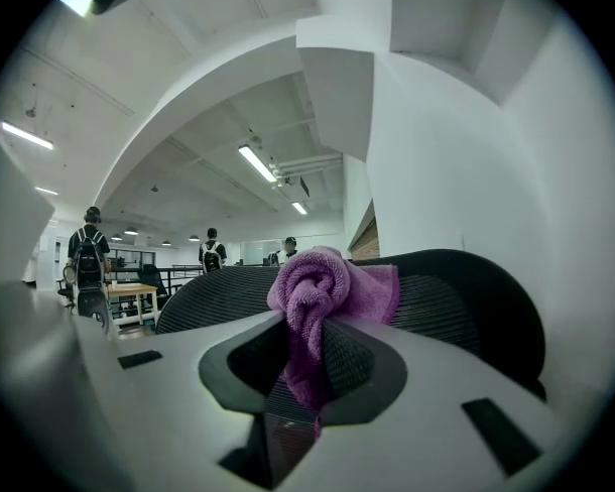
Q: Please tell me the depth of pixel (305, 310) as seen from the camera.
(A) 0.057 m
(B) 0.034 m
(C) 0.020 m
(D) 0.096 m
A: D
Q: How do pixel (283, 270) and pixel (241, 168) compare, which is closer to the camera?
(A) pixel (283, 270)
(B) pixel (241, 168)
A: A
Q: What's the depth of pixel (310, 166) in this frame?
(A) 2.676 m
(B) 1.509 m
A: A
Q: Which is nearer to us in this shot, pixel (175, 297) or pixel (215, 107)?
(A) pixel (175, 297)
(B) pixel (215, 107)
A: A
